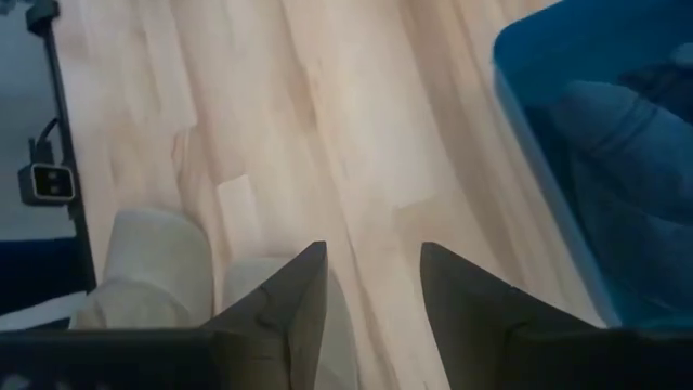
How should I move — left/right, up/down — so the gripper aims at the blue bin at pixel (x=590, y=39)?
A. left: 19.7 cm and down: 7.7 cm B. right: 19.7 cm and down: 7.7 cm C. left: 19.7 cm and up: 7.7 cm D. right: 19.7 cm and up: 7.7 cm
D
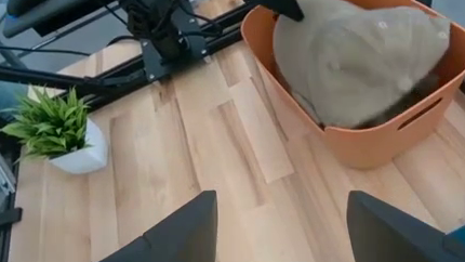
How should I move — left/right, up/down — so the gripper aims at the beige hat at pixel (x=357, y=55)?
A. left: 9.7 cm and up: 1.6 cm B. right: 9.7 cm and up: 1.6 cm
B
